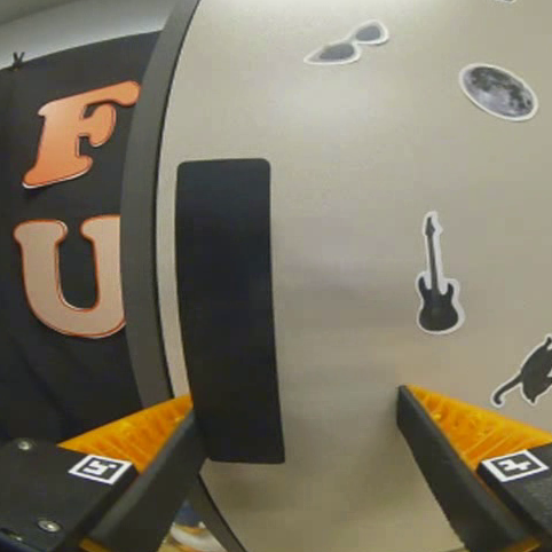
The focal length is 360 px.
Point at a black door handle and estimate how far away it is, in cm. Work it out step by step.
Position in the image: (223, 308)
Edge pixels: (179, 315), (273, 310)
Span in pixels = √((273 − 179)² + (315 − 310)²) = 94 px
Actual span ≈ 3.3 cm
Depth = focal length × actual span ÷ span in pixels = 360 × 3.3 ÷ 94 = 12.6 cm
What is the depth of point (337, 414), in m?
0.151
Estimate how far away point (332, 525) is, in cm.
14.5
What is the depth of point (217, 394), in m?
0.118
